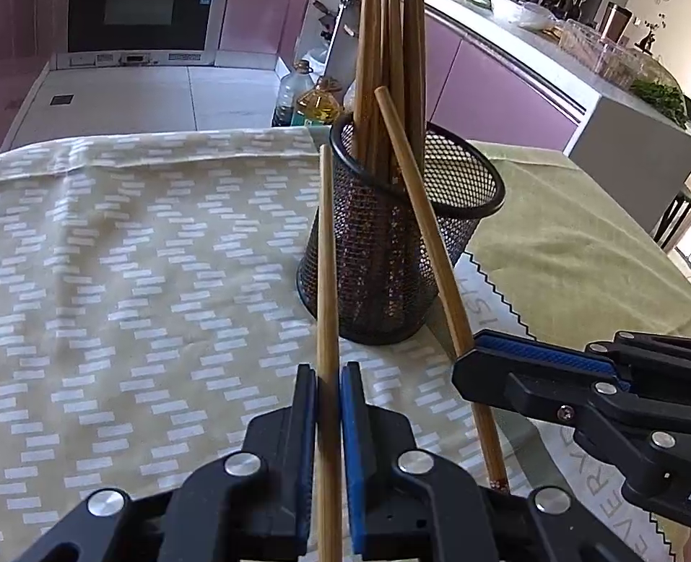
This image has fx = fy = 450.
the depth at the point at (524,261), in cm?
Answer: 33.3 cm
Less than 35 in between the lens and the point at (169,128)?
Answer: no
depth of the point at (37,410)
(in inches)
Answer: 6.1 in
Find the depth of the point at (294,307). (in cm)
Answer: 24.3 cm
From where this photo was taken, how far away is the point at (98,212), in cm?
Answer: 23.8 cm
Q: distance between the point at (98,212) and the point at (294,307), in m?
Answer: 0.134 m
